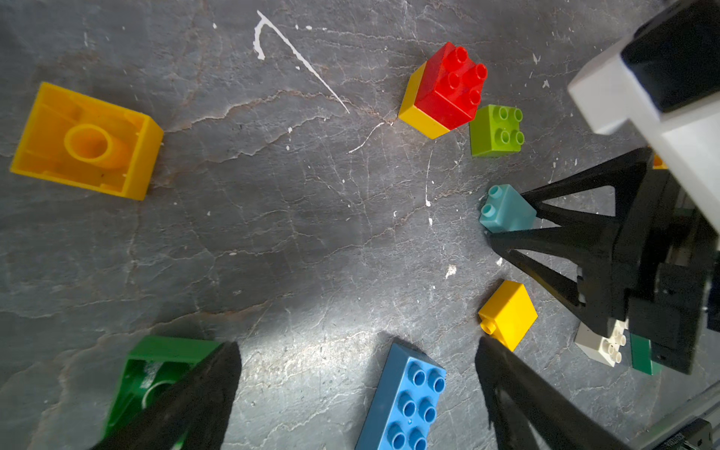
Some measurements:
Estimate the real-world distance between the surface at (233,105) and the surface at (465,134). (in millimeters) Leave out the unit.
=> 162
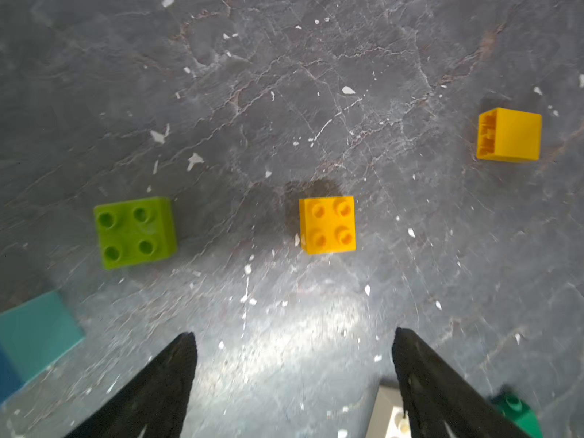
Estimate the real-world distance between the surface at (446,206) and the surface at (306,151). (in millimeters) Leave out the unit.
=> 112
